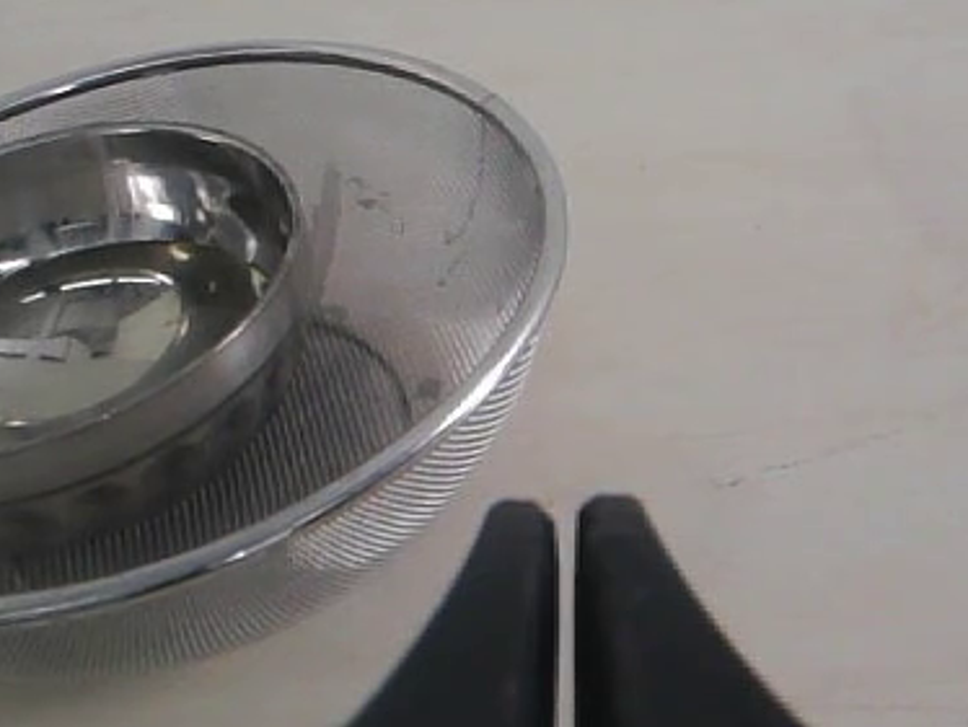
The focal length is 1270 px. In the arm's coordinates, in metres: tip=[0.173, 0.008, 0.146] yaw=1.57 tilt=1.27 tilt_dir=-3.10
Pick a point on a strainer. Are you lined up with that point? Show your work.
Strainer: pixel (428, 190)
Where the gripper would land if it went straight down: below the image
Error right in the image: about -0.058 m
Error up in the image: about 0.251 m
Image right, in the arm's axes = (cos(yaw), sin(yaw)) = (cos(1.57), sin(1.57)) = (0.001, 1.000)
Image up, in the arm's axes = (-sin(yaw), cos(yaw)) = (-1.000, 0.001)
Move = error right * image right + error up * image up = -0.058 * (0.001, 1.000) + 0.251 * (-1.000, 0.001) = (-0.251, -0.058) m
Target = tip + move = (0.173, 0.008) + (-0.251, -0.058) = (-0.078, -0.050) m
Length of the move = sqrt((-0.251)^2 + (-0.058)^2) = 0.258 m
Lined up (within 0.02 m)? 0.258 >= 0.02, so no
